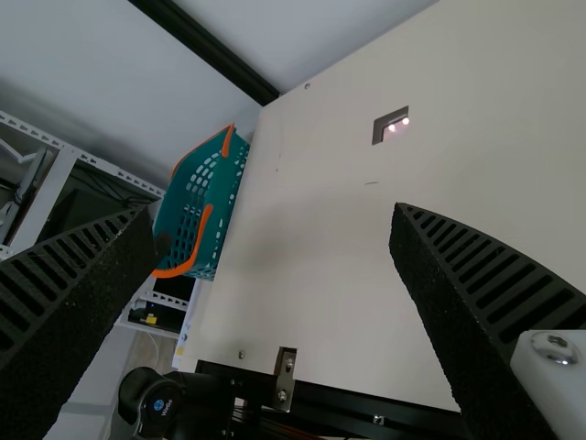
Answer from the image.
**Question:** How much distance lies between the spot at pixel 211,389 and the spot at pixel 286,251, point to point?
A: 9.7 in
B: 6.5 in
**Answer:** A: 9.7 in

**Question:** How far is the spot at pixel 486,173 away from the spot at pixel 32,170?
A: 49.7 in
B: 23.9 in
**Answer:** A: 49.7 in

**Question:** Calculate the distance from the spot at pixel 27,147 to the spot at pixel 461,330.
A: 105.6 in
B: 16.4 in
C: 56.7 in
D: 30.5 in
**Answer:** C: 56.7 in

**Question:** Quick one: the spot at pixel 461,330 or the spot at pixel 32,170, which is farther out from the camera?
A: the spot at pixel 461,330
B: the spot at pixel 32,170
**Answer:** B: the spot at pixel 32,170

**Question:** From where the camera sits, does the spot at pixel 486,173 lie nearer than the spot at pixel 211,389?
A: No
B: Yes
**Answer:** B: Yes

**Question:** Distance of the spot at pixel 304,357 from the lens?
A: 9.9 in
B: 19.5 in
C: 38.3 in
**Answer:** B: 19.5 in

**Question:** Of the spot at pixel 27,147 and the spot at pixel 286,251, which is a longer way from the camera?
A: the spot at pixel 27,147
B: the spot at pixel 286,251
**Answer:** A: the spot at pixel 27,147

